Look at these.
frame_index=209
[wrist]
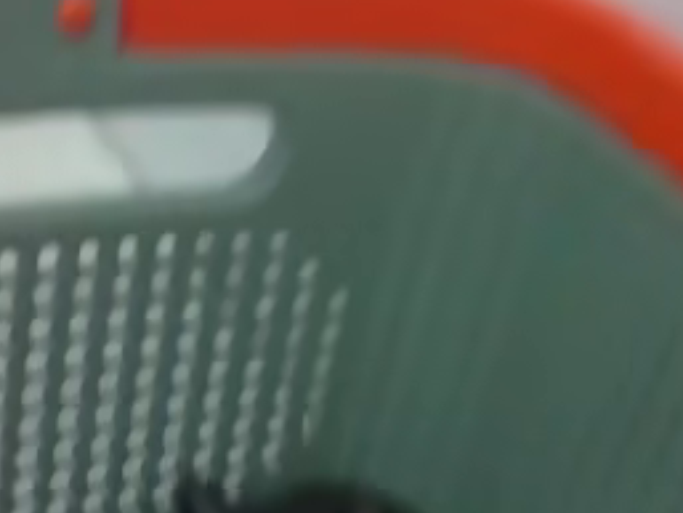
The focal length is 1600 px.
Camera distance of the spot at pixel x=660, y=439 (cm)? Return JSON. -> {"value_cm": 39.2}
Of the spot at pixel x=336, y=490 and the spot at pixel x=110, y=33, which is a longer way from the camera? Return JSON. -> {"value": "spot at pixel x=336, y=490"}
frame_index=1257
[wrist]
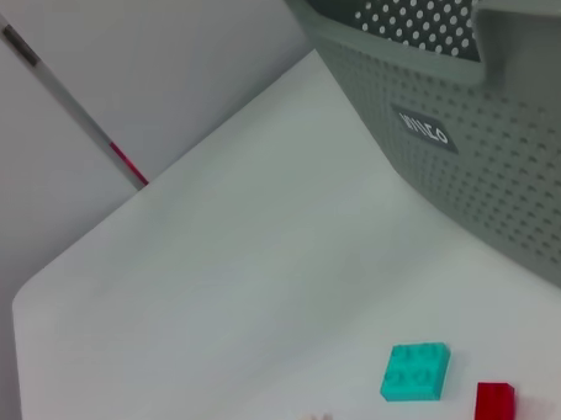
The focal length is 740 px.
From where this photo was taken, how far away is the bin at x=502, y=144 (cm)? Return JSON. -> {"value_cm": 30.9}
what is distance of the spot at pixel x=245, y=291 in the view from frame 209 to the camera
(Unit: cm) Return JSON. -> {"value_cm": 41.7}
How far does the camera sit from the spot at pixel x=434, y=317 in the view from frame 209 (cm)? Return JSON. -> {"value_cm": 43.8}
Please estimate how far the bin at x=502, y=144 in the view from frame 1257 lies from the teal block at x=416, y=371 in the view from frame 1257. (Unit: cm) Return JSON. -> {"value_cm": 13.9}
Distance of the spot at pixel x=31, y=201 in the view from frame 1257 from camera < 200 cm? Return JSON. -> {"value": true}
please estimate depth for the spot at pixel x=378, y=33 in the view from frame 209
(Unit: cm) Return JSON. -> {"value_cm": 39.0}
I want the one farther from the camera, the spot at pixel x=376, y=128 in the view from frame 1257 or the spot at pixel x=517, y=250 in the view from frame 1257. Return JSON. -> {"value": "spot at pixel x=376, y=128 in the view from frame 1257"}
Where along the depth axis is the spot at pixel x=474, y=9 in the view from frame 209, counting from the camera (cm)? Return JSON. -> {"value_cm": 39.6}
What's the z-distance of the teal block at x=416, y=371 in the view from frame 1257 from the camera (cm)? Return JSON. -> {"value_cm": 38.9}
